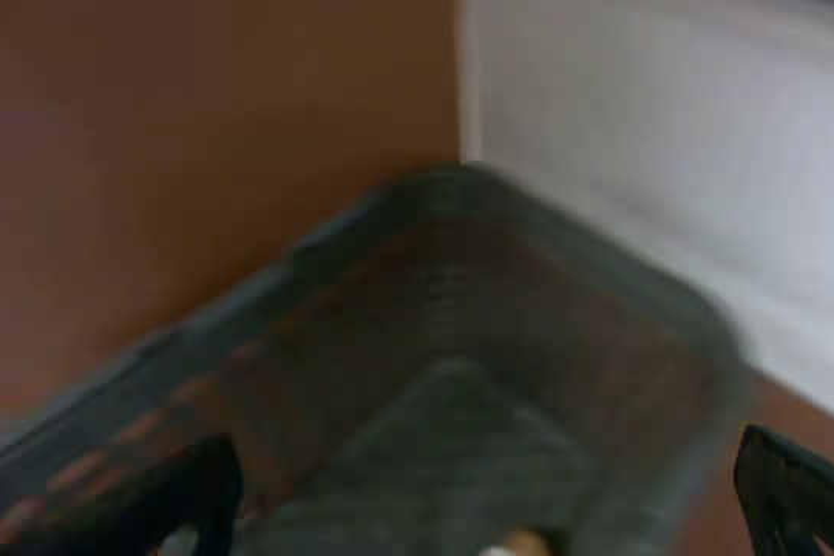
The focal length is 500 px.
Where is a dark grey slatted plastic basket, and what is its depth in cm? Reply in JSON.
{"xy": [468, 380], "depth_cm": 57.8}
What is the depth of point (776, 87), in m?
0.453
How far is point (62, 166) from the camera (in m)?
0.433
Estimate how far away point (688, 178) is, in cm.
56.7
